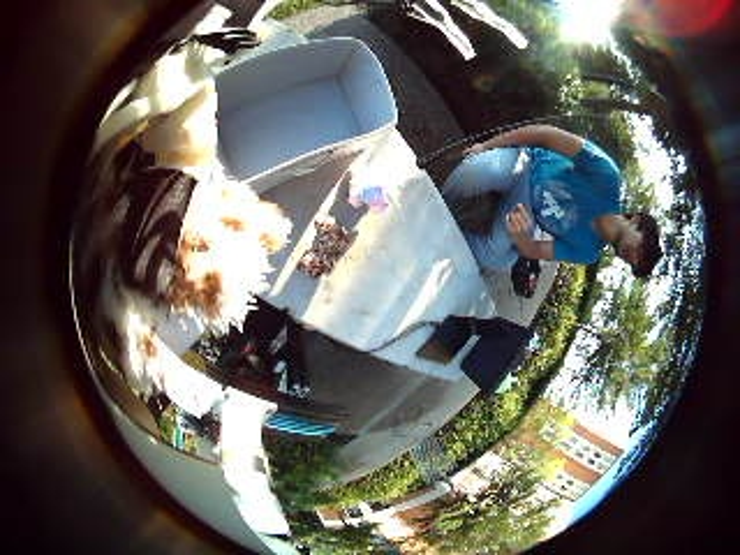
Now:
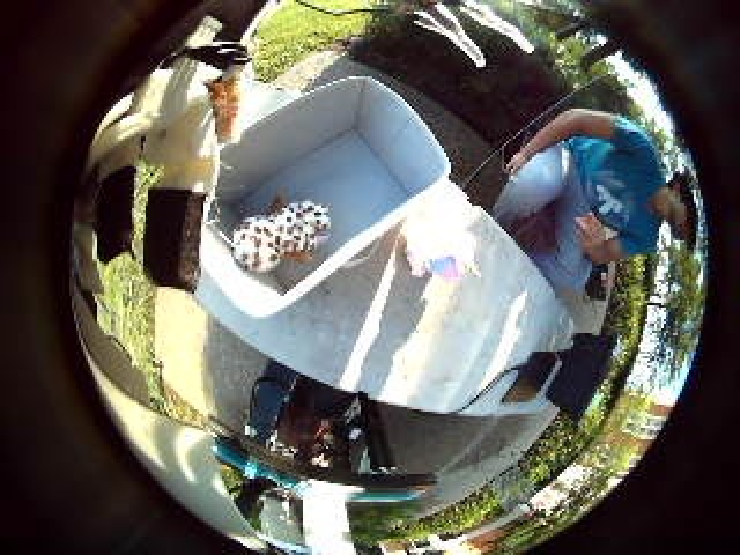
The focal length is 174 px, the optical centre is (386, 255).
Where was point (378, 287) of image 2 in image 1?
[319, 208]
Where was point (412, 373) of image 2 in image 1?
[334, 298]
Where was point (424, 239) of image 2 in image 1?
[367, 178]
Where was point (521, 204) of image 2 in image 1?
[465, 183]
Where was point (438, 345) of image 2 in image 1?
[361, 275]
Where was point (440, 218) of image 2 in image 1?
[386, 167]
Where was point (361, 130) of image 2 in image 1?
[342, 79]
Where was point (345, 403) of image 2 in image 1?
[274, 329]
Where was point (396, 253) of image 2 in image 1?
[341, 183]
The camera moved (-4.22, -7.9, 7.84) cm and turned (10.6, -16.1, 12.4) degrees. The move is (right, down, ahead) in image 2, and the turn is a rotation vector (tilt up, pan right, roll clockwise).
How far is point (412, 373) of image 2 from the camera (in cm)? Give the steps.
In image 1: (334, 298)
Lens distortion: too large to triangulate
Depth: about 39.8 cm
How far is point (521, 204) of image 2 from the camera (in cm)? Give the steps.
In image 1: (465, 183)
Lens distortion: too large to triangulate
Depth: about 50.0 cm
